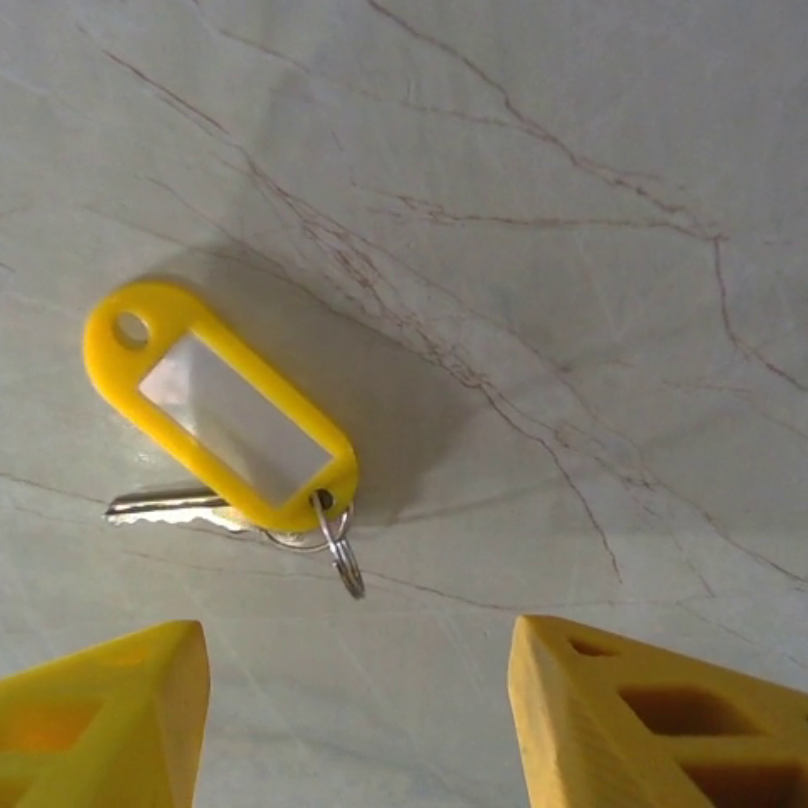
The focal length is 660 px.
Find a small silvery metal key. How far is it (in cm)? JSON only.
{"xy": [179, 505], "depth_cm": 11.3}
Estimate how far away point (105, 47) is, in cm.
8.4
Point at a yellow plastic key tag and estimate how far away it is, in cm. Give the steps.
Pixel: (169, 366)
Edge pixels: (101, 302), (332, 515)
Apparent size = sqrt((332 - 101)^2 + (515 - 302)^2) = 314 px
True size: about 4.9 cm
Distance from the camera = focal length * true size / apparent size = 660 * 4.9 / 314 = 10.3 cm
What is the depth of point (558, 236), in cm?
9.0
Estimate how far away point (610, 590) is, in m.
0.114
